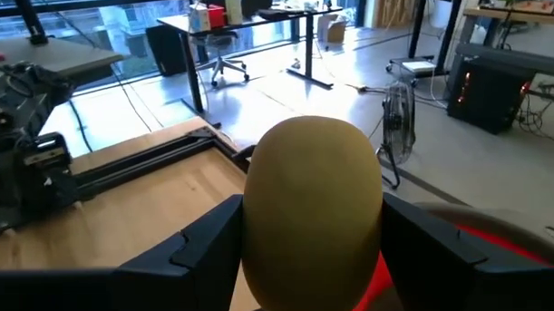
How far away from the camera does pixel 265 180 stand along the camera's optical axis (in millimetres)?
91

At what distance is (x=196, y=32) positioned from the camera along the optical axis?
216.0cm

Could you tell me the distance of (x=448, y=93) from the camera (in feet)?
9.256

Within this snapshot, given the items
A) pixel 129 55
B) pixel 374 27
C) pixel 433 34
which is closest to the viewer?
pixel 129 55

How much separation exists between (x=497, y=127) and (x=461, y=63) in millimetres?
605

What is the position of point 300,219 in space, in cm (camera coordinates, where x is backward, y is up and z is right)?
(-8.5, -1.9, 0.7)

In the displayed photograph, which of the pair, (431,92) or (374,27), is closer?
(431,92)

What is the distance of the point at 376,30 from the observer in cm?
524.3

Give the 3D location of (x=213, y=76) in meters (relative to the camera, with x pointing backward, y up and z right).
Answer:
(-3.470, 0.930, -0.745)

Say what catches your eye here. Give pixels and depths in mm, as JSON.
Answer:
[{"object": "fruit", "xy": [312, 208], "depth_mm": 85}]

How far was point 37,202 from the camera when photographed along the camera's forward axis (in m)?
0.561

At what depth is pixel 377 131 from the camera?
2.426m

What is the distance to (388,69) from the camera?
141.27 inches

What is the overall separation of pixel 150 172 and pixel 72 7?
3.149 m

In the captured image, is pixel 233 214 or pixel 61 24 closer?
pixel 233 214

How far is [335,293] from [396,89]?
192.3 centimetres

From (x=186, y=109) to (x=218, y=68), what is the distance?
36.42 inches

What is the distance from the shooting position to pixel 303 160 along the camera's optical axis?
0.291 ft
